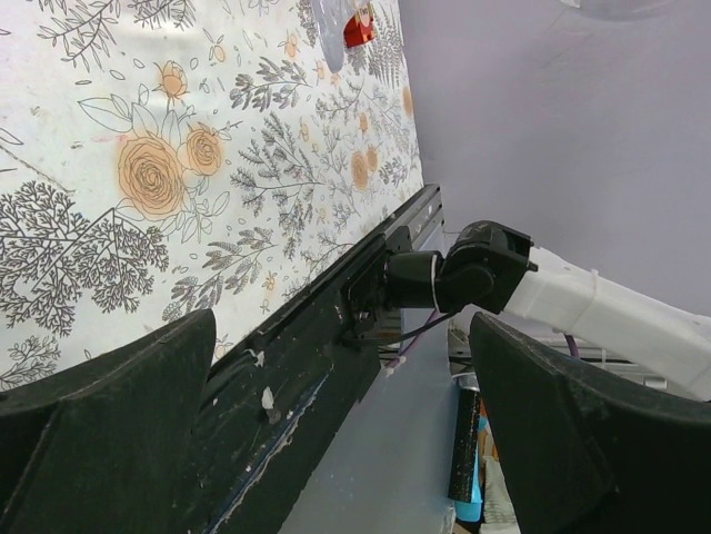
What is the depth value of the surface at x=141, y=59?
~8.3 inches

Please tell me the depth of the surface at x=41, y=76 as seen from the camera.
~6.6 inches

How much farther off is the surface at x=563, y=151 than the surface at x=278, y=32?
~11.7 inches

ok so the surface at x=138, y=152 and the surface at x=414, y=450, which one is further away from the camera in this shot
the surface at x=414, y=450

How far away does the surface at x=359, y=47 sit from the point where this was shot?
~17.9 inches

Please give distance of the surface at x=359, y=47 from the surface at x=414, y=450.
~19.4 inches

